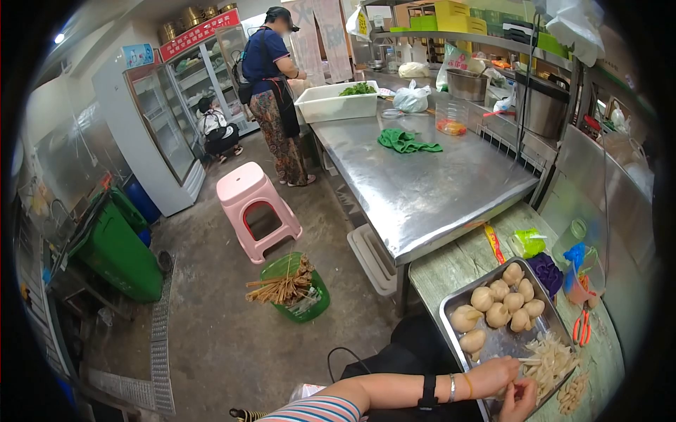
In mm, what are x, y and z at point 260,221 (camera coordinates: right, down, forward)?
(-620, 95, 1608)

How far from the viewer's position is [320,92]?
3.343 ft

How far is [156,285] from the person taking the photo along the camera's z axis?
3.732 feet

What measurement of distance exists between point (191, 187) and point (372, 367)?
7.155 feet

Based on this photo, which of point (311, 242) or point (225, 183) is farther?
point (311, 242)

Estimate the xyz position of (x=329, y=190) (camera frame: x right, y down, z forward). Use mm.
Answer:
(-81, -141, 1564)

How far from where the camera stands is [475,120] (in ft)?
2.244

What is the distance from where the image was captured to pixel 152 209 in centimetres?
170.3

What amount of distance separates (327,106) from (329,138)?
0.652 feet

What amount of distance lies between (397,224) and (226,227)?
4.854ft

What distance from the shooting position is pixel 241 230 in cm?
112.2

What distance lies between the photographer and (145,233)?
5.366ft

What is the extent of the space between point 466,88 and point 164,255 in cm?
218.0

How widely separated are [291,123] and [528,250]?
55.44 inches

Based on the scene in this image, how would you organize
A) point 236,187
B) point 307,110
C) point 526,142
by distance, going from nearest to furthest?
point 526,142 < point 307,110 < point 236,187

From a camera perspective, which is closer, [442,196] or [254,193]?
[442,196]

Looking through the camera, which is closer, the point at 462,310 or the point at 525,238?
the point at 462,310

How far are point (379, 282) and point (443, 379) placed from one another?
1.921ft

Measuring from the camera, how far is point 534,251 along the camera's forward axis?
405 millimetres

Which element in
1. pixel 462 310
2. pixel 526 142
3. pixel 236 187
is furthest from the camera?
pixel 236 187

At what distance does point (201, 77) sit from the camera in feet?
6.731

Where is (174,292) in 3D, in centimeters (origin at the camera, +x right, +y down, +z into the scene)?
(-120.0, 60.0, 113.4)

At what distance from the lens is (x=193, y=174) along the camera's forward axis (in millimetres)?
1896
